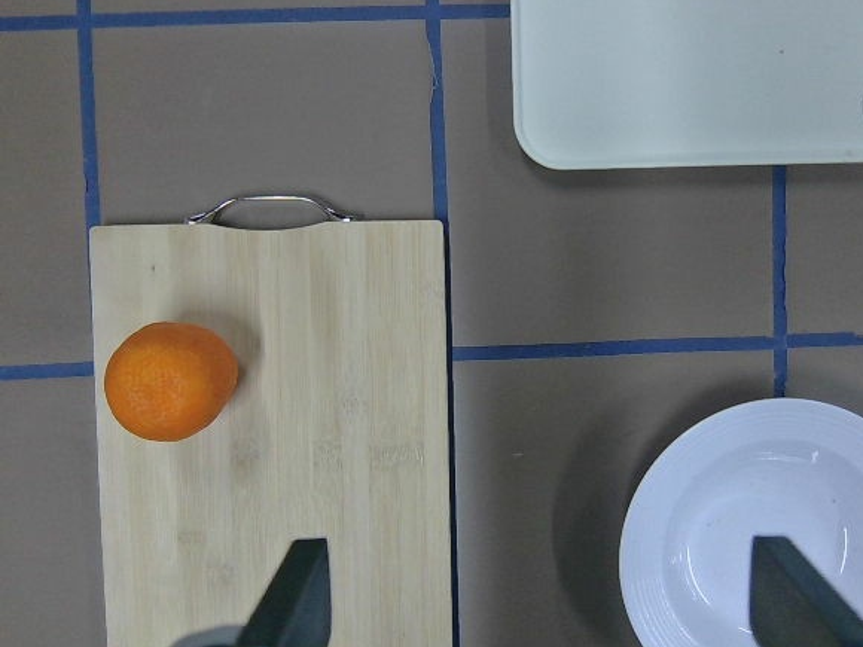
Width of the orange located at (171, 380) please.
approximately 7.7 cm
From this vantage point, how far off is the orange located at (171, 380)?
approximately 41.1 cm
